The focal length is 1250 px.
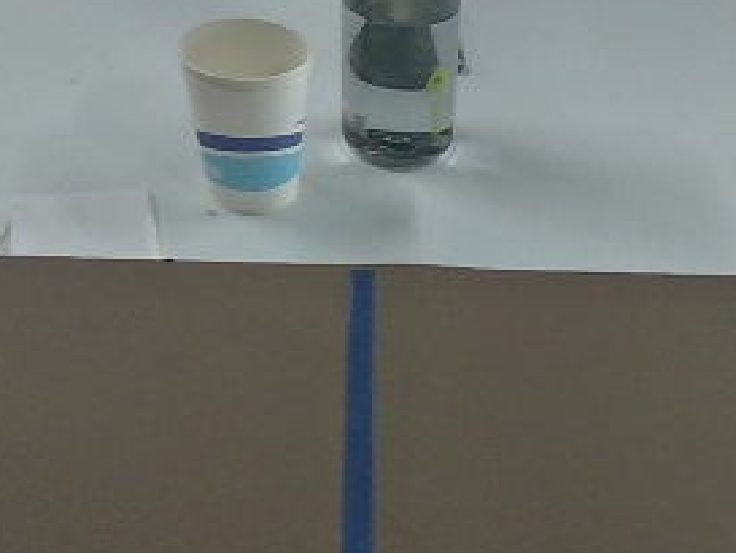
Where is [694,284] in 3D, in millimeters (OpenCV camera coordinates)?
(136, 3, 513)

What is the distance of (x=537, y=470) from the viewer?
1.412ft

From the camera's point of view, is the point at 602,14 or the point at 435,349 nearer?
the point at 435,349

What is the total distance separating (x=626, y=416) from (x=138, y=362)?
0.179 m

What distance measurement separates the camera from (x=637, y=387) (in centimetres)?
46.4

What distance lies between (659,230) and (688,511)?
0.338 meters

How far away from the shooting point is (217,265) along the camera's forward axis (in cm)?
51.7

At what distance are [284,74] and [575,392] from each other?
0.278 metres

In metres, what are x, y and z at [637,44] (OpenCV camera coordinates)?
(0.199, -0.172, 0.914)

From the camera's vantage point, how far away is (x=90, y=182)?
76.6 centimetres

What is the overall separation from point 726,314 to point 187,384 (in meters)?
0.215

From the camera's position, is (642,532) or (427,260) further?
(427,260)

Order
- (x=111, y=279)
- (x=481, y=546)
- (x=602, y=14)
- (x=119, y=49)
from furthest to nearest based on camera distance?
(x=602, y=14) → (x=119, y=49) → (x=111, y=279) → (x=481, y=546)

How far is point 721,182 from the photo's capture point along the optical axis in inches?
30.33

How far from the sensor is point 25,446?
43.7cm

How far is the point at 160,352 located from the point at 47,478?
0.225 ft

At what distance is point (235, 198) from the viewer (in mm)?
723

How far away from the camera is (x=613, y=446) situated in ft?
1.444

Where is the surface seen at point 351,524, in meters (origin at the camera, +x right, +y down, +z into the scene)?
(-0.005, 0.081, 0.411)

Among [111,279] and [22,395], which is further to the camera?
[111,279]

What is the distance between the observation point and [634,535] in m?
0.408

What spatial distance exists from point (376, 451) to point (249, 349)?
0.230 ft

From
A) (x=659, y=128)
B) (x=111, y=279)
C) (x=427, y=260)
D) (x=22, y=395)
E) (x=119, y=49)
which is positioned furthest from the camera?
(x=119, y=49)
